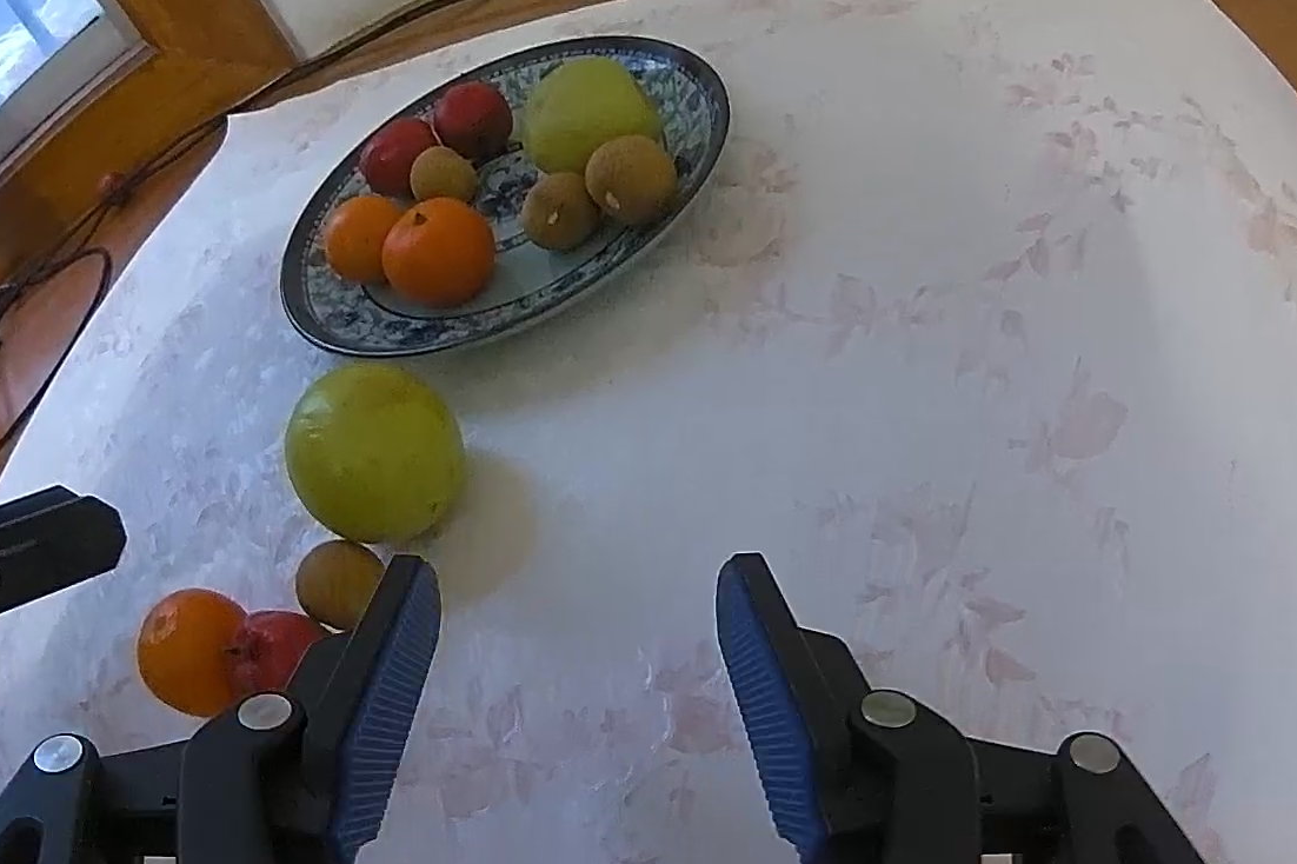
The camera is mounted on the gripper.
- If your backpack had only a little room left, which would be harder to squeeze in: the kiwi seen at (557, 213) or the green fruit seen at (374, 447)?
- the green fruit
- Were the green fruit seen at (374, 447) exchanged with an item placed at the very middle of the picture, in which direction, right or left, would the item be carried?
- left
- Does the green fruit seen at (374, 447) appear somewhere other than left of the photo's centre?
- no
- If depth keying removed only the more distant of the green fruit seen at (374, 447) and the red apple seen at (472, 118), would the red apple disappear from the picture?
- yes
